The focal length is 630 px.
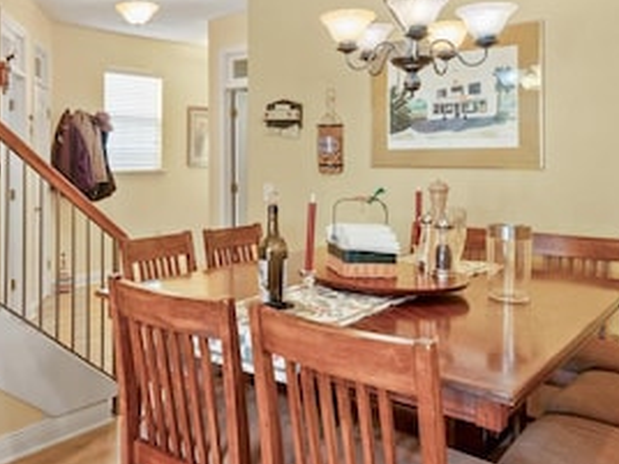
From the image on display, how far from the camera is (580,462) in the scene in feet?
5.74

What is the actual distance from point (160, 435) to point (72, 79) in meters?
4.56

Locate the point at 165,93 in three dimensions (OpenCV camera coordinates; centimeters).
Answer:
(-153, -146, 646)

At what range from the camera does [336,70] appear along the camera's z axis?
11.8 ft

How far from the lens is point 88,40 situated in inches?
219

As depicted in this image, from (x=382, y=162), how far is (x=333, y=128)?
0.34m

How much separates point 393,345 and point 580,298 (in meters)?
1.31

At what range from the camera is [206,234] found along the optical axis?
9.04 ft

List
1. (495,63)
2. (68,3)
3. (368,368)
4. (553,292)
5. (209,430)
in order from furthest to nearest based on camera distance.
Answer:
(68,3) → (495,63) → (553,292) → (209,430) → (368,368)

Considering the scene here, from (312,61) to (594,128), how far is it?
4.66 feet

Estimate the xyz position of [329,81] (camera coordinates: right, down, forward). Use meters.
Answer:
(0.09, -0.86, 3.64)

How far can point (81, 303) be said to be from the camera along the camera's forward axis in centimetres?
541

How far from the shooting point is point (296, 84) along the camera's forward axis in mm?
3752

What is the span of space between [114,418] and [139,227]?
3.30m

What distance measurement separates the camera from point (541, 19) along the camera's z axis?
10.0ft

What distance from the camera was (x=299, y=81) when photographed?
3742mm

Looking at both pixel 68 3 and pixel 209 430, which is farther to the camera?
pixel 68 3

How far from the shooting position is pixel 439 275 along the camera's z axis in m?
2.32

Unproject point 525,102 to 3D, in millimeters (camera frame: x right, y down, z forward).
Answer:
(930, -606, 3141)

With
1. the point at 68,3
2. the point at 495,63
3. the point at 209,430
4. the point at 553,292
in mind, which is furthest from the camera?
the point at 68,3

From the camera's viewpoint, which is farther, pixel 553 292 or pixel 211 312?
pixel 553 292

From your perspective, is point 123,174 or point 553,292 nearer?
point 553,292

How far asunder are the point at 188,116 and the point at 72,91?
61.8 inches
